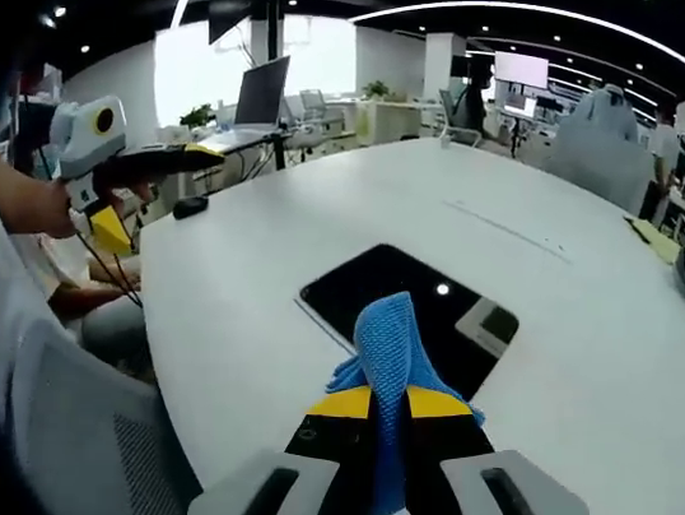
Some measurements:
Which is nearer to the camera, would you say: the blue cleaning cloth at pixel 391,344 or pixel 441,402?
Pixel 441,402.
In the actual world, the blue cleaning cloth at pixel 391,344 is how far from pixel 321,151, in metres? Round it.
4.08 metres.
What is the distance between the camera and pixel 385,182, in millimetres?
625 millimetres.
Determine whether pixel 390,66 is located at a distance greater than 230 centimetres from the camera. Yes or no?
Yes.
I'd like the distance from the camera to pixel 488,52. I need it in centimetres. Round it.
442 centimetres.
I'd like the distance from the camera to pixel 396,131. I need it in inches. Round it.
153 inches.
